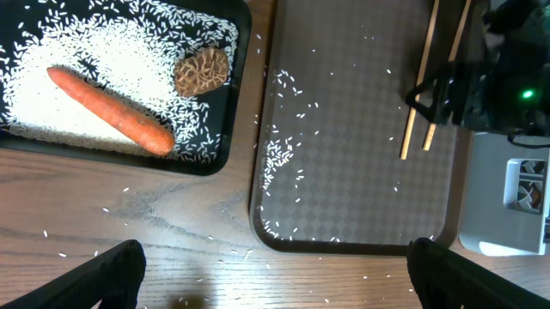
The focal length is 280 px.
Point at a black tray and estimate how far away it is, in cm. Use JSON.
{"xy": [352, 218], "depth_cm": 36.3}
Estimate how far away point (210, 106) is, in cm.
31.5
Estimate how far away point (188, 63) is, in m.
0.29
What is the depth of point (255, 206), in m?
0.33
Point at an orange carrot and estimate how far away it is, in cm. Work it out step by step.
Location: (143, 131)
Endpoints: (52, 67), (171, 150)
Span in the image = sqrt((171 - 52)**2 + (150 - 67)**2) = 145 px
Real span ~ 14.0 cm
Distance = focal length * real span / span in the image = 280 * 14.0 / 145 = 27.0 cm
